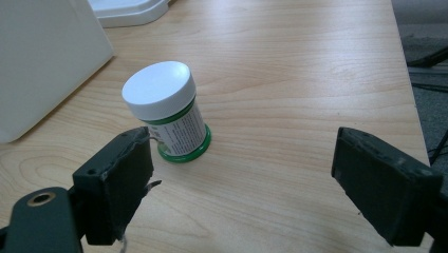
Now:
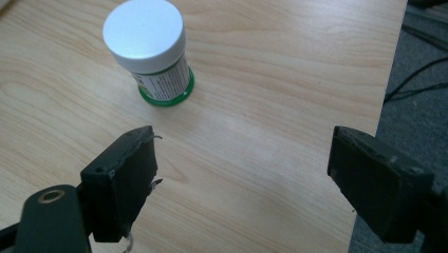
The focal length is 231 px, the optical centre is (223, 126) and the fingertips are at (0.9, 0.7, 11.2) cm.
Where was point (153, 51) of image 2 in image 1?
[165, 94]
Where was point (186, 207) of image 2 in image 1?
out of view
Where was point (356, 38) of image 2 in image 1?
[363, 71]
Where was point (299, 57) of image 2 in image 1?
[310, 96]
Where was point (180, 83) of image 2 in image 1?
[195, 133]
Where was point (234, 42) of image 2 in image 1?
[244, 97]
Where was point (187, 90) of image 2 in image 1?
[204, 143]
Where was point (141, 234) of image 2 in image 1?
out of view
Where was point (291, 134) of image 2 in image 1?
[323, 166]
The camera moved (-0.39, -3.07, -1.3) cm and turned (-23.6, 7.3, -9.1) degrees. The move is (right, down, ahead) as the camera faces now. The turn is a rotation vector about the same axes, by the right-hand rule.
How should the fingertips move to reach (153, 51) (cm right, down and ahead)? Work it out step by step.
Match in image 1: (165, 94)
Lens distortion: small
Corrected for the turn = (165, 94) rotated by (23.6, -7.3, 9.1) degrees = (135, -34)
Shift in y = -34 - 51 = -85 px
Pixels from centre = -34 - 126 = -160 px
Depth = (focal length * move down - pixels from centre * move ahead) / shift = (231 * (-3.07) - (-160) * (-1.3)) / (-85) = (-709.17 - 208) / (-85) = -917.17 / (-85) = 10.8 cm
Right of the camera = (x - centre x) * depth / focal length = (153 - 223) * 10.8 / 231 = -3.3 cm
Down from the camera = (y - centre y) * depth / focal length = (51 - 126) * 10.8 / 231 = -3.5 cm
Offset = (right, down, depth) - fingertips = (-3.3, -3.5, 10.8) - (0.9, 0.7, 11.2) = (-4.2, -4.2, -0.4) cm
Between the fingers? no
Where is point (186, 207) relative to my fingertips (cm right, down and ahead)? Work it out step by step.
Match in image 1: out of view, so can't triangulate
Depth by eye ≈ 13.5 cm
Right of the camera = (x - centre x) * depth / focal length = (186 - 223) * 13.5 / 231 = -2.2 cm
Down from the camera = (y - centre y) * depth / focal length = (207 - 126) * 13.5 / 231 = 4.7 cm
Offset = (right, down, depth) - fingertips = (-2.2, 4.7, 13.5) - (0.9, 0.7, 11.2) = (-3.1, 4.0, 2.3) cm
Between the fingers? no
